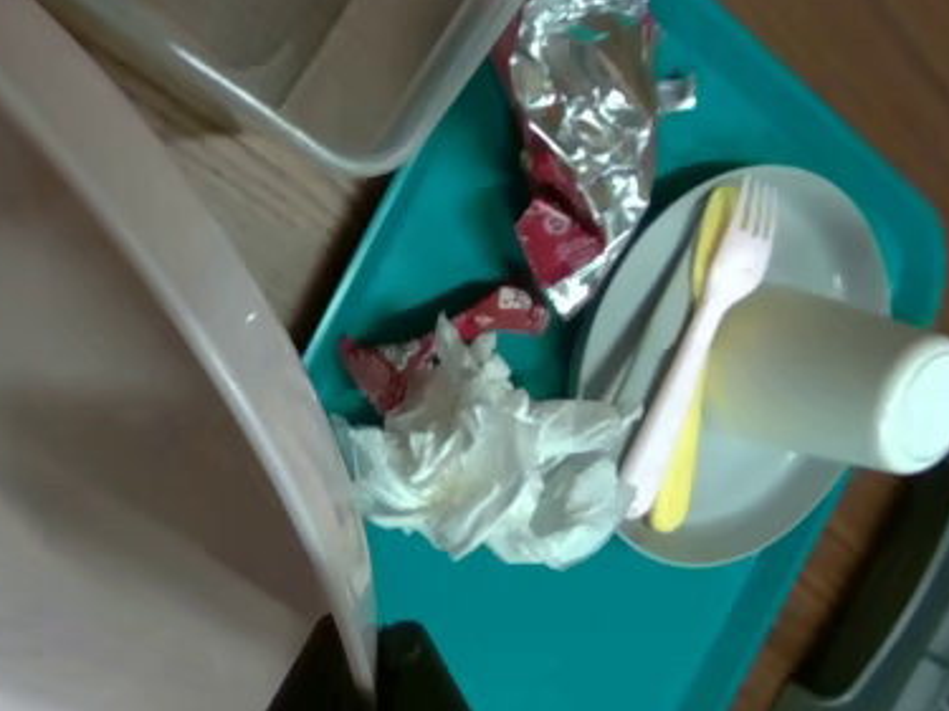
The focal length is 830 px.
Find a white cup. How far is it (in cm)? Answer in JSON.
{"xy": [841, 385], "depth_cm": 32.3}
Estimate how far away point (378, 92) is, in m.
0.299
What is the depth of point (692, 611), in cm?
42.2
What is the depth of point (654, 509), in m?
0.379
